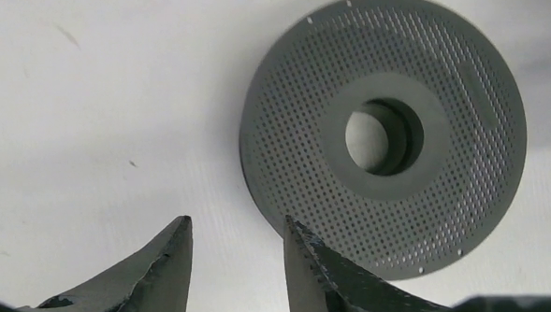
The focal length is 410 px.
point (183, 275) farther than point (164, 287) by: 2.9 centimetres
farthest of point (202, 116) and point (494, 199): Point (202, 116)
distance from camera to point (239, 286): 32.9 centimetres
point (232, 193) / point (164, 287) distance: 24.3 centimetres
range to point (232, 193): 33.2 centimetres
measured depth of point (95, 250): 32.1 centimetres
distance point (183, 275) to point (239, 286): 22.4 centimetres
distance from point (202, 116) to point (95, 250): 14.2 centimetres
